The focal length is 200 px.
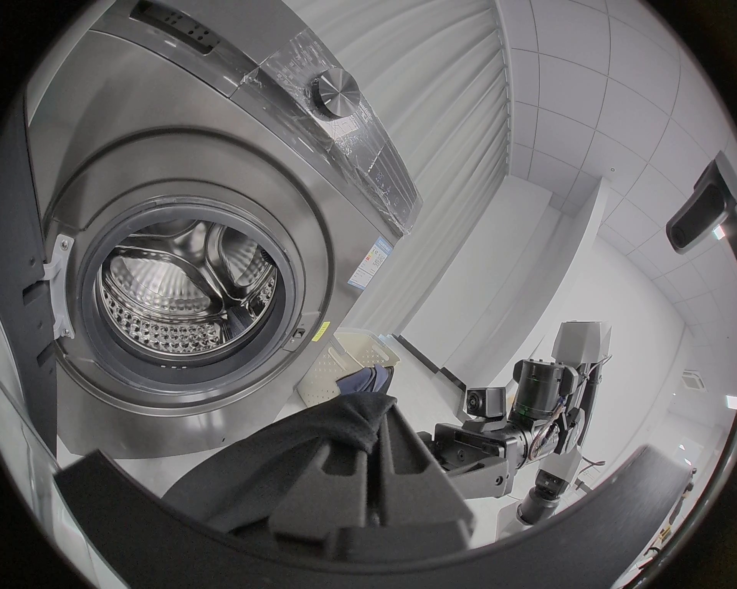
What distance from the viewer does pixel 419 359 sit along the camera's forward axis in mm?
2492

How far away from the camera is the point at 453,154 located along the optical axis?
1.214 m

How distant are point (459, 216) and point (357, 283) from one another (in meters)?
1.876

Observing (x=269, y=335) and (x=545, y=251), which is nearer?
(x=269, y=335)

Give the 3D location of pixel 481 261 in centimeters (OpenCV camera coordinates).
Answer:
(141.2, -40.8, 226.0)

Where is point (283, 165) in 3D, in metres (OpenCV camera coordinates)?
(-0.098, -0.149, 0.196)

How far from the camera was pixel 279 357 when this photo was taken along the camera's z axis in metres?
0.394

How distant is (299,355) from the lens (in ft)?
1.391

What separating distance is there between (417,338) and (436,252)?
114.9 cm

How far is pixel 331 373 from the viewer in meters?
0.743

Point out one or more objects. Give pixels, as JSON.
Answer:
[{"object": "black garment", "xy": [307, 452]}]

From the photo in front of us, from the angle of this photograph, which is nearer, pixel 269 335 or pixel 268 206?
pixel 268 206

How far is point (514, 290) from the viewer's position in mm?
2116

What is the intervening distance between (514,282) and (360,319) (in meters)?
1.942

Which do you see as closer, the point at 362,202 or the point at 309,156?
the point at 309,156

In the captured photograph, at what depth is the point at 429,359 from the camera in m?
2.438

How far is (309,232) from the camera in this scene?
0.934ft

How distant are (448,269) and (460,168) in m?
1.296
